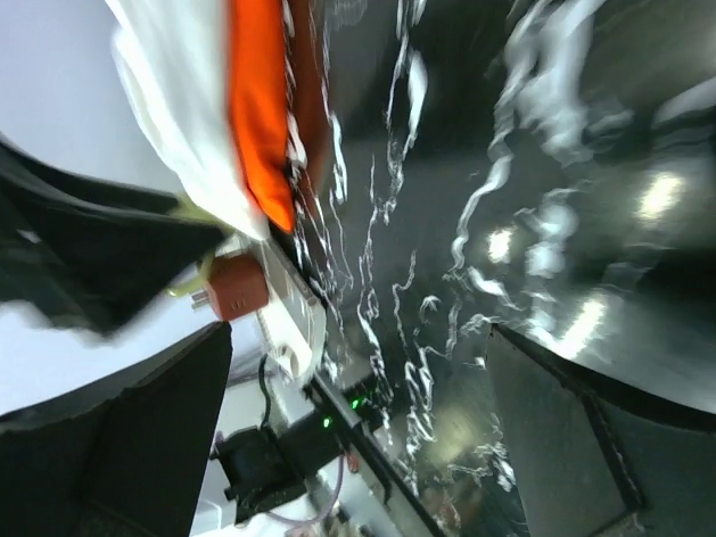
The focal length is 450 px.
Of the spot at (642, 284) and the spot at (277, 484), the one nearer the lens is the spot at (642, 284).
The camera is separated from the spot at (446, 440) by twenty-nine centimetres.
Seen from the camera, the spot at (421, 90) lies at a depth of sixteen centimetres.
From the spot at (421, 90) to the spot at (277, 484) it is forty-four centimetres.
In camera coordinates, the spot at (421, 412) has a depth of thirty centimetres.
The actual distance between the spot at (642, 284) and the spot at (266, 262) is close to thirty-seven centimetres.
